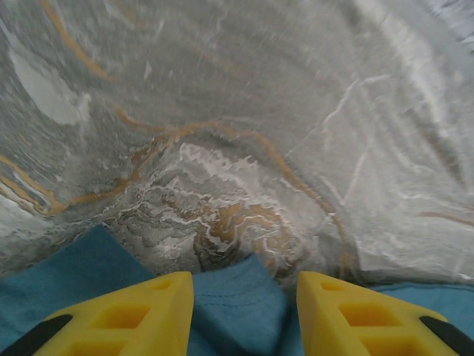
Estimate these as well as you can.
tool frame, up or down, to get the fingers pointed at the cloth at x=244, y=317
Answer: down
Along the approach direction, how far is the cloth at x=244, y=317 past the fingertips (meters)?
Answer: 0.015
